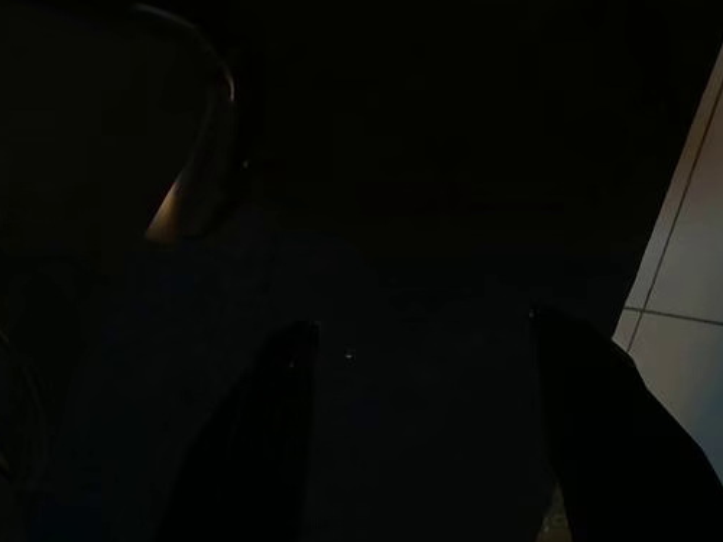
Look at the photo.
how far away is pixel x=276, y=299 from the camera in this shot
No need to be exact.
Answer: 0.67 metres
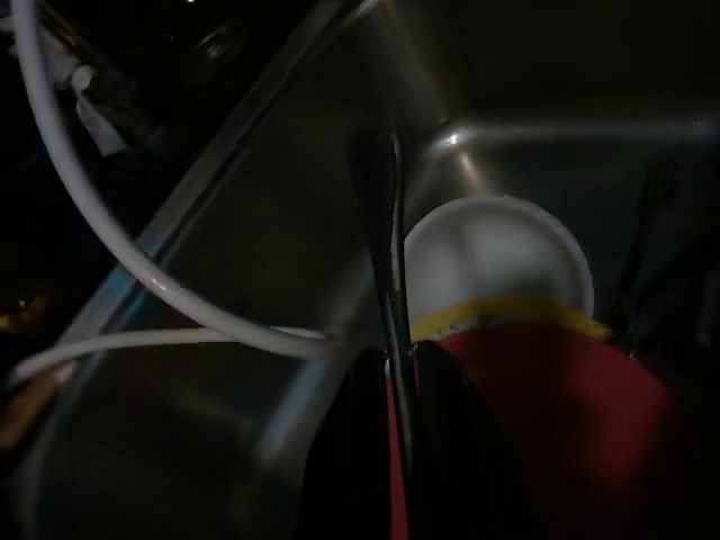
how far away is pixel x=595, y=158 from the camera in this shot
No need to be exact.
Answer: 0.43 metres
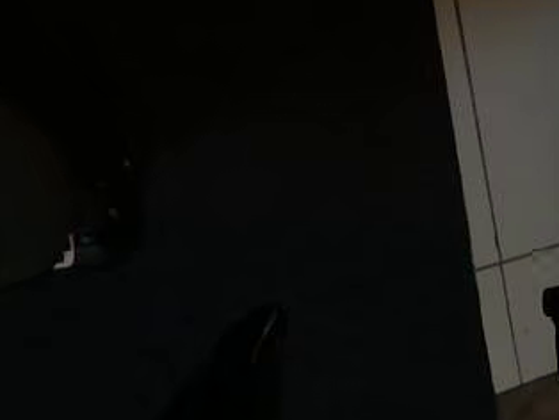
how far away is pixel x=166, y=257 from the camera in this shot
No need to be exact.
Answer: 0.65 metres
